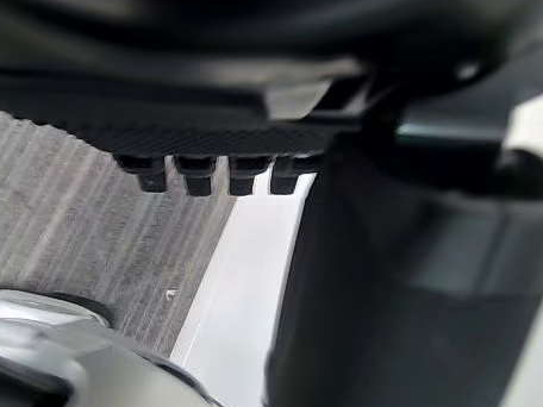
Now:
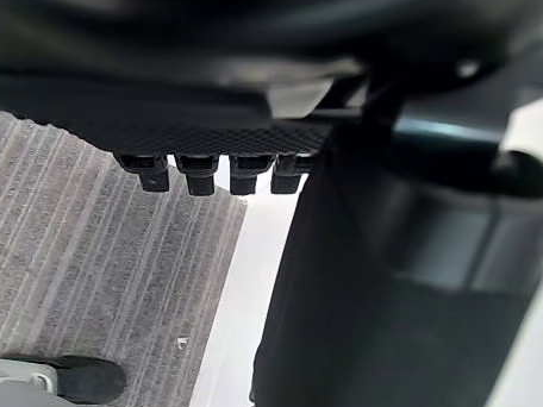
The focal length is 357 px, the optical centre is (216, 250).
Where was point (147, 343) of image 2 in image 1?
[136, 290]
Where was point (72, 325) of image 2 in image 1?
[65, 264]
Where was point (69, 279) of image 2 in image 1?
[67, 220]
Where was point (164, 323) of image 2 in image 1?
[155, 274]
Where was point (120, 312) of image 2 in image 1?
[113, 258]
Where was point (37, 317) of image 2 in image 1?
[32, 252]
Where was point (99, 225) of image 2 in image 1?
[100, 172]
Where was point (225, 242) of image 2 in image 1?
[222, 204]
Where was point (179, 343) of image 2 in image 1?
[167, 294]
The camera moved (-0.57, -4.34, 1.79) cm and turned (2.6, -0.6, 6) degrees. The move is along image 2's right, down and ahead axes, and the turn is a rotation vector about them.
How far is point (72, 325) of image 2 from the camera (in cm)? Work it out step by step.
Match in image 1: (65, 264)
Lens distortion: small
With the camera's turn undone = (65, 264) rotated by (-2.6, 0.6, -6) degrees = (72, 296)
Disparity in y = 296 − 325 = -29 px
Pixels from centre = 296 − 250 = 46 px
Depth = (focal length × move down − pixels from centre × move ahead) ÷ disparity = (357 × (-4.34) − 46 × 1.79) ÷ (-29) = (-1549.38 − 82.34) ÷ (-29) = -1631.72 ÷ (-29) = 56.3 cm
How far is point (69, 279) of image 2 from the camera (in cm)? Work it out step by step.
Match in image 1: (67, 220)
Lens distortion: small
With the camera's turn undone = (67, 220) rotated by (-2.6, 0.6, -6) degrees = (70, 252)
Disparity in y = 252 − 279 = -27 px
Pixels from centre = 252 − 250 = 2 px
Depth = (focal length × move down − pixels from centre × move ahead) ÷ disparity = (357 × (-4.34) − 2 × 1.79) ÷ (-27) = (-1549.38 − 3.58) ÷ (-27) = -1552.96 ÷ (-27) = 57.5 cm
